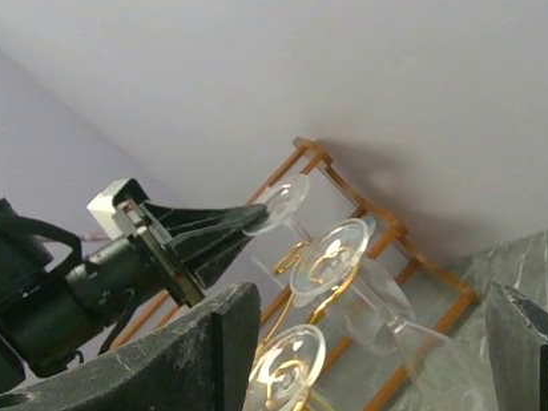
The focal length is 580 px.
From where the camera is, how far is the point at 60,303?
0.472 m

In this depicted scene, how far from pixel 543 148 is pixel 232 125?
46.3cm

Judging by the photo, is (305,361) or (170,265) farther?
(170,265)

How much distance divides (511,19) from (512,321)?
0.575 m

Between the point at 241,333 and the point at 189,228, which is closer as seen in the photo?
the point at 241,333

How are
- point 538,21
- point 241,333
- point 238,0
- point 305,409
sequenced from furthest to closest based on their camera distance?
1. point 238,0
2. point 538,21
3. point 305,409
4. point 241,333

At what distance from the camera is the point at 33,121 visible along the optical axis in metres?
1.004

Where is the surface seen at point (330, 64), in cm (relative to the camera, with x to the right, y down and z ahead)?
(7.5, -18.2, 75.5)

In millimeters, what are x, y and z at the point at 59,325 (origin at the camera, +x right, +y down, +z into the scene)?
(-157, 90, 469)

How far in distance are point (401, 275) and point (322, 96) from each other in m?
0.332

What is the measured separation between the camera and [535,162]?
705 mm

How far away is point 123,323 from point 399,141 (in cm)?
45.6

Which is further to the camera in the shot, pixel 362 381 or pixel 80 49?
pixel 80 49

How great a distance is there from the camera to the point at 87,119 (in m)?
1.063

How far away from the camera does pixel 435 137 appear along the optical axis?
0.754 m

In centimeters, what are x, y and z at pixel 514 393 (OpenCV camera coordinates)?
(4.9, 3.8, 11.0)

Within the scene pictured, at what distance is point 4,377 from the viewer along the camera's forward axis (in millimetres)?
451

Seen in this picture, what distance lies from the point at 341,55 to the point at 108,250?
15.75 inches

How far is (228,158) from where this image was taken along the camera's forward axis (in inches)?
38.39

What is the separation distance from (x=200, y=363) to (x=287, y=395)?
21.9 cm

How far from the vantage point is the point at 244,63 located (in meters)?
0.819

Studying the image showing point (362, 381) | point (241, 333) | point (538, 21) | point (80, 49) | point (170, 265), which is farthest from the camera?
point (80, 49)

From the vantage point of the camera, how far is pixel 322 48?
0.742 meters
